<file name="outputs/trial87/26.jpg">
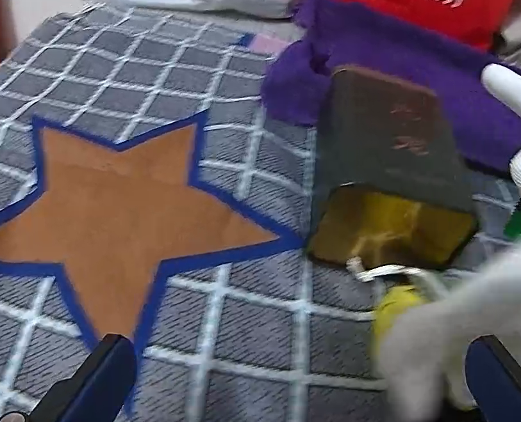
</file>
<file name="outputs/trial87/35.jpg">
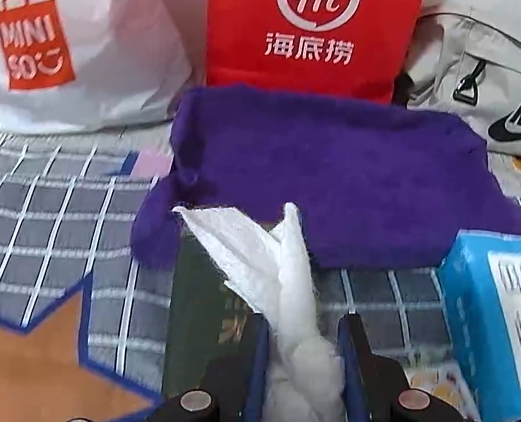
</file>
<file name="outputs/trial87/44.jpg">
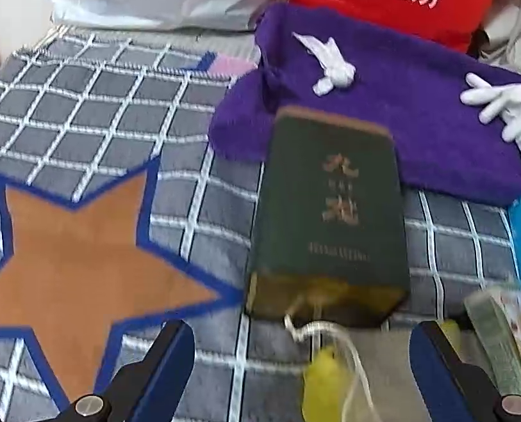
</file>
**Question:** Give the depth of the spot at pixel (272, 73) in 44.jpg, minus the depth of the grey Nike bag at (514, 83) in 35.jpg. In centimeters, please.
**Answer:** -9.3 cm

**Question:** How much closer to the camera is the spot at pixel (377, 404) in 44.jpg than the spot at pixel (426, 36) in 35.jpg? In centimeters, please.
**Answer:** 28.6 cm

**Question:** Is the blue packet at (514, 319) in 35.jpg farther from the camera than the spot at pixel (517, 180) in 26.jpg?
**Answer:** Yes

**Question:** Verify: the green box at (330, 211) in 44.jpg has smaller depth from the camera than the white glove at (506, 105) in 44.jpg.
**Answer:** Yes

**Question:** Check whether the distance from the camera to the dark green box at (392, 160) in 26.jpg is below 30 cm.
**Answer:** Yes

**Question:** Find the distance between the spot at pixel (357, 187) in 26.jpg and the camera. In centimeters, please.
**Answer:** Roughly 16.7 cm

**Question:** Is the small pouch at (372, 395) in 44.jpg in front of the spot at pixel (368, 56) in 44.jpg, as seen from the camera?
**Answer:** Yes

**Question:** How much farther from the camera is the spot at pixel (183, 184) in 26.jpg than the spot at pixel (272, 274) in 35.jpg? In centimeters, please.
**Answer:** 9.4 cm

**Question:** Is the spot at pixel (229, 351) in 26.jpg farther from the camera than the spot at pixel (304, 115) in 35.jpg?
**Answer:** No

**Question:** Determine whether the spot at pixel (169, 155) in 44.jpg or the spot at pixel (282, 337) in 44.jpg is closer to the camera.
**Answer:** The spot at pixel (282, 337) in 44.jpg

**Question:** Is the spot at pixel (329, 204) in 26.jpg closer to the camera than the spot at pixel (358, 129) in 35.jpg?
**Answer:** Yes

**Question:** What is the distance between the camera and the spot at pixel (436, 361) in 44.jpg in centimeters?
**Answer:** Roughly 8.9 cm

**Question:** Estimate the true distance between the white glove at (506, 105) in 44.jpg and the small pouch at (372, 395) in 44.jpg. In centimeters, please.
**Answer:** Roughly 35.7 cm

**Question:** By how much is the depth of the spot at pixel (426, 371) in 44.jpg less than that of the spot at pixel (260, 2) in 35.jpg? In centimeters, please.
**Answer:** 27.6 cm

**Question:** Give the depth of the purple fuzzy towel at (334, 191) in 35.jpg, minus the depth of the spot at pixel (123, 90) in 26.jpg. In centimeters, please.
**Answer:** 9.8 cm

